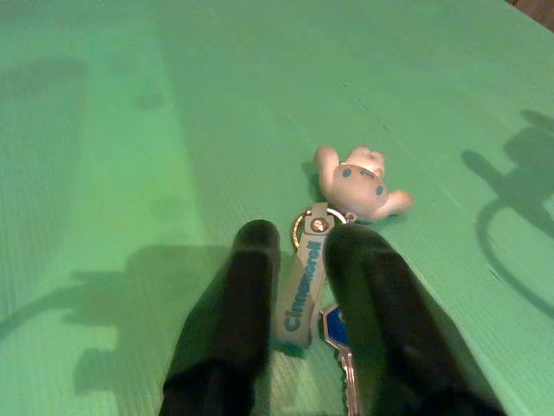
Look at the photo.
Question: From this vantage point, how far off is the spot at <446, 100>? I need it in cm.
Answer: 24.3 centimeters.

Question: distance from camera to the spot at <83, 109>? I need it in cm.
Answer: 21.5 centimeters.

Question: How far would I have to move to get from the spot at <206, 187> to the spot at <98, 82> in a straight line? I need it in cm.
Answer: 11.7 centimeters.

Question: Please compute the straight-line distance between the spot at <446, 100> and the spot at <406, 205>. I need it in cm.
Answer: 11.7 centimeters.

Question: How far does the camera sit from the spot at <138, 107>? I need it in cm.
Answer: 21.9 centimeters.

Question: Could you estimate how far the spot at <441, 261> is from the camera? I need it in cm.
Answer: 16.8 centimeters.

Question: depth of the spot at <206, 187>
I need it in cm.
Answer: 18.5 centimeters.

